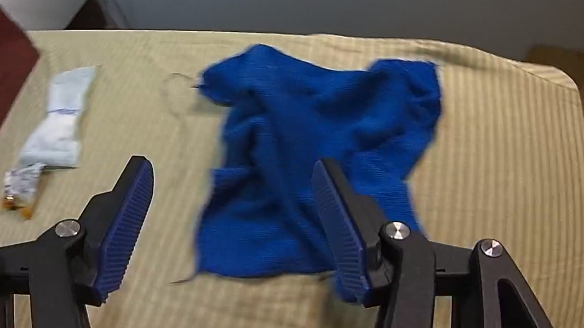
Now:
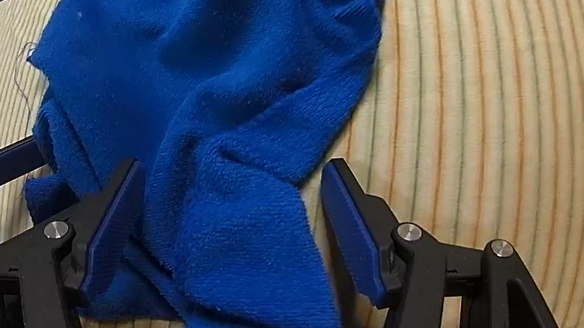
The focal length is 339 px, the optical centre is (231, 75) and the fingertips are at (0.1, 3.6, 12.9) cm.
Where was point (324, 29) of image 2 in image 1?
[412, 107]
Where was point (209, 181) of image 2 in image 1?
[362, 174]
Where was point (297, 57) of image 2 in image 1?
[402, 118]
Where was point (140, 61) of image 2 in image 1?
[305, 107]
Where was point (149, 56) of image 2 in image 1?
[308, 105]
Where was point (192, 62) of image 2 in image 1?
[339, 112]
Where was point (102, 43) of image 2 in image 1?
[285, 90]
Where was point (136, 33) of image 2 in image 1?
[301, 89]
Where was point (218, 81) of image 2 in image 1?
[362, 124]
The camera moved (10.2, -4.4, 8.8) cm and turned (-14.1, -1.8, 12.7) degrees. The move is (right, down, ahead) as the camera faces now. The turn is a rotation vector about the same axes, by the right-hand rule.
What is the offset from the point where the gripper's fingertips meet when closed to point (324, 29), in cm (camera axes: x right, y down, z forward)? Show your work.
In image 1: (412, 107)
Lens distortion: too large to triangulate
Depth by eye ≈ 12.5 cm
Right of the camera = (x - centre x) × depth / focal length = (324 - 231) × 12.5 / 339 = 3.4 cm
Down from the camera = (y - centre y) × depth / focal length = (29 - 75) × 12.5 / 339 = -1.7 cm
From the fingertips = (right, down, depth) - fingertips = (3.4, -1.7, 12.5) - (0.1, 3.6, 12.9) = (3.3, -5.3, -0.4) cm
Between the fingers? no
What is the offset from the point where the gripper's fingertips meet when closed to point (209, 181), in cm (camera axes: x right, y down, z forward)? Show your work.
In image 1: (362, 174)
Lens distortion: too large to triangulate
Depth by eye ≈ 11.2 cm
Right of the camera ≈ -0.8 cm
Down from the camera ≈ 3.7 cm
From the fingertips = (right, down, depth) - fingertips = (-0.8, 3.7, 11.2) - (0.1, 3.6, 12.9) = (-0.9, 0.1, -1.7) cm
Between the fingers? yes
